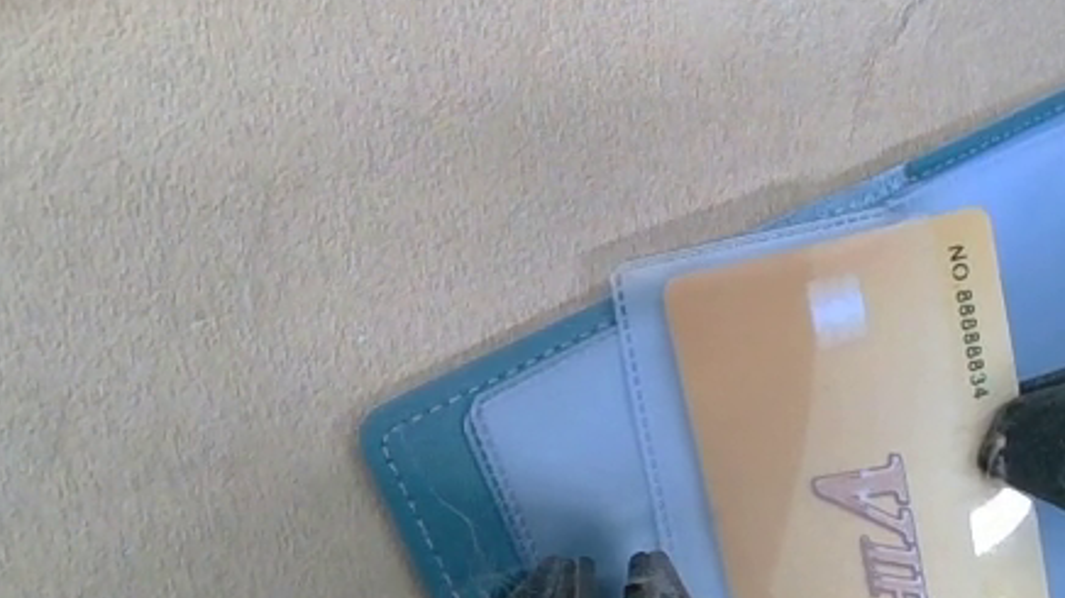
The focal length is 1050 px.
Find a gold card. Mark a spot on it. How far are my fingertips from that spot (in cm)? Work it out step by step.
Where the fingertips would meet: pixel (605, 578), depth ≈ 14.8 cm
Gold card: pixel (841, 340), depth ≈ 16.1 cm
Ahead = object depth - fingertip depth = 16.1 - 14.8 = 1.3 cm
Right of the fingertips ≈ 3.5 cm
Down from the fingertips ≈ -3.4 cm
Distance = sqrt(ahead^2 + right^2 + down^2) = sqrt(1.3^2 + 3.5^2 + (-3.4)^2) = 5.0 cm
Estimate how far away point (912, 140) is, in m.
0.184
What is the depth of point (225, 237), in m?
0.130
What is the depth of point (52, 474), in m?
0.123
